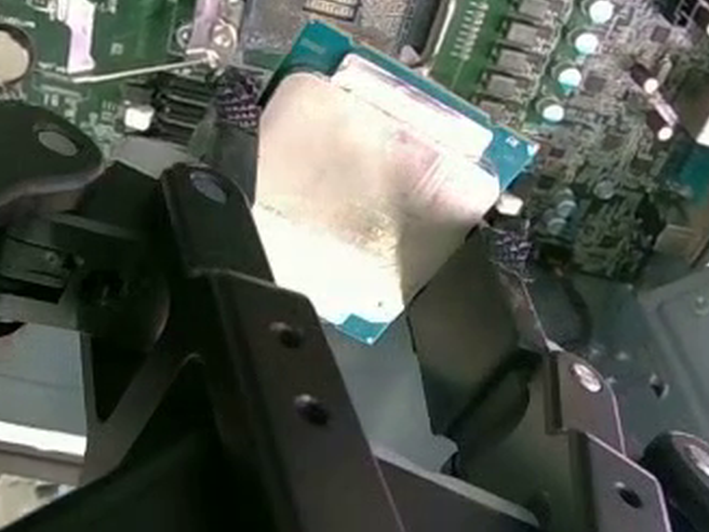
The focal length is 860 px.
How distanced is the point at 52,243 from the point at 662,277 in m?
0.30

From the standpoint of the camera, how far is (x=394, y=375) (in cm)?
29.8

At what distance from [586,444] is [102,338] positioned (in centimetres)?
6.2

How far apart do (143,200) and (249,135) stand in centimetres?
2.7

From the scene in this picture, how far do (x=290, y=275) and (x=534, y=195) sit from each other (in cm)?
22.6

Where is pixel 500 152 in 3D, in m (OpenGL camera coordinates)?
(0.025, 0.019, -0.149)

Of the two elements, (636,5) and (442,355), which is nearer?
(442,355)

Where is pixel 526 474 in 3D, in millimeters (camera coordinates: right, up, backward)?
(21, -25, -105)

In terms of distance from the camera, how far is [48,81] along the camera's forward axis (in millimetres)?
318

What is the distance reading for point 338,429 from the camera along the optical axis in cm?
7.8

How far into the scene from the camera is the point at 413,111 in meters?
0.14

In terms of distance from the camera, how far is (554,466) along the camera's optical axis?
0.10 metres

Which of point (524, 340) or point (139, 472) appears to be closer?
point (139, 472)

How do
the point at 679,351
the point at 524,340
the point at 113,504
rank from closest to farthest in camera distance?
the point at 113,504 → the point at 524,340 → the point at 679,351

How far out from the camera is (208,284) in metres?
0.09

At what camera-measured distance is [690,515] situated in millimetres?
109

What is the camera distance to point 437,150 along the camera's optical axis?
0.14 metres

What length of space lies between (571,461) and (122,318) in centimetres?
5.7

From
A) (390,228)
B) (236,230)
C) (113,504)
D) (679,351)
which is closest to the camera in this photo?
(113,504)

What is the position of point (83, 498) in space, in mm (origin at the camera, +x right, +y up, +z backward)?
(-22, -19, -68)

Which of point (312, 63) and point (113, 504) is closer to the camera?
point (113, 504)

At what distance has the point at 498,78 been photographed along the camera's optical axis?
1.052 ft

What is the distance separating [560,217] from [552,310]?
38 millimetres
